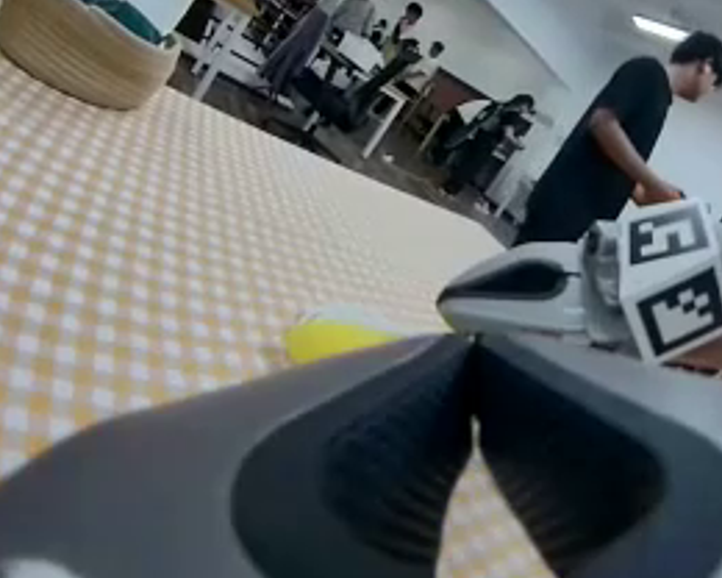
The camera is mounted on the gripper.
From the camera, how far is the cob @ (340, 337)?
I'd say 34 cm.
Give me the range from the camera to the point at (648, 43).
Roughly 371 cm.
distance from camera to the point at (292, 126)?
I'd say 306 cm.
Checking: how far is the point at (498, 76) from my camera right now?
About 532 cm from the camera.
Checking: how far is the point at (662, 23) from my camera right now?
Its depth is about 271 cm.
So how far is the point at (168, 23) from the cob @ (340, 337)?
Straight line: 40 cm.
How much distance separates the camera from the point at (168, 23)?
Depth: 42 cm.
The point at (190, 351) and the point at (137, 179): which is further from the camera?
Probably the point at (137, 179).
